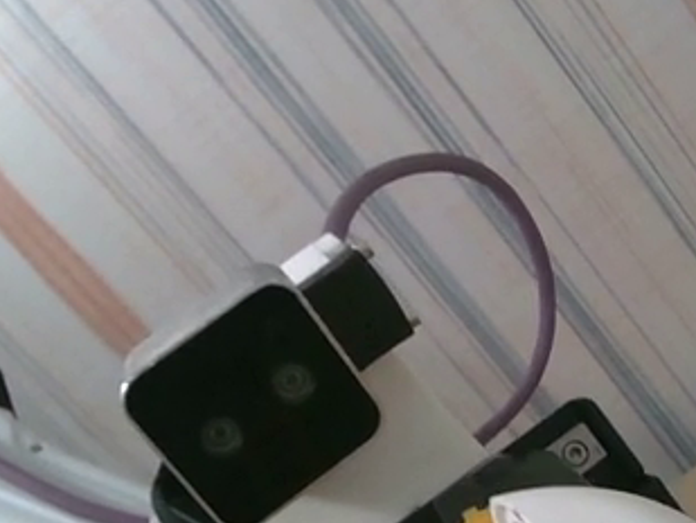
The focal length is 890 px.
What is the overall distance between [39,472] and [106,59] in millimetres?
404

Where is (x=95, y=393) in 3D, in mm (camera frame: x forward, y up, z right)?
(750, -112, -212)

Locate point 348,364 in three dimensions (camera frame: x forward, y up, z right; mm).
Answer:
(180, -21, 0)

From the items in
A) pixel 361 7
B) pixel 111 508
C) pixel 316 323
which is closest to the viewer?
pixel 316 323

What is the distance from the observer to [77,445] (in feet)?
2.492

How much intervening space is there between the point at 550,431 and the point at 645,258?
1.863 ft

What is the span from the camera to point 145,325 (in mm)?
738

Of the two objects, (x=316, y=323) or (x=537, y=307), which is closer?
(x=316, y=323)

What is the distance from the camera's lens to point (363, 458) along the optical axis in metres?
0.190

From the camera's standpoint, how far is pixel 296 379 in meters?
0.178

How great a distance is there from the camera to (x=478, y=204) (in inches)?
28.30

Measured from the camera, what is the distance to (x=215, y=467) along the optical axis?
0.582 ft

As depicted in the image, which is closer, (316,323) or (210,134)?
(316,323)

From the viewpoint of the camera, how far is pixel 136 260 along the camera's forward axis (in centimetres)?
72.7

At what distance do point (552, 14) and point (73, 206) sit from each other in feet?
1.322

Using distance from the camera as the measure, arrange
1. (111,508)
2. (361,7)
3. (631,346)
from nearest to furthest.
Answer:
1. (111,508)
2. (361,7)
3. (631,346)

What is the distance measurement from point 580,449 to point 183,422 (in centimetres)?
8.7

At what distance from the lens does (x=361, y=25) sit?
2.275 feet

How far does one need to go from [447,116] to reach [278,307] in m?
0.551

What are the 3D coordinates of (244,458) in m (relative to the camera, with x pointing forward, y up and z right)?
(0.178, -0.040, -0.021)

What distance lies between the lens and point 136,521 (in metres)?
0.357

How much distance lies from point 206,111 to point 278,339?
55.2cm
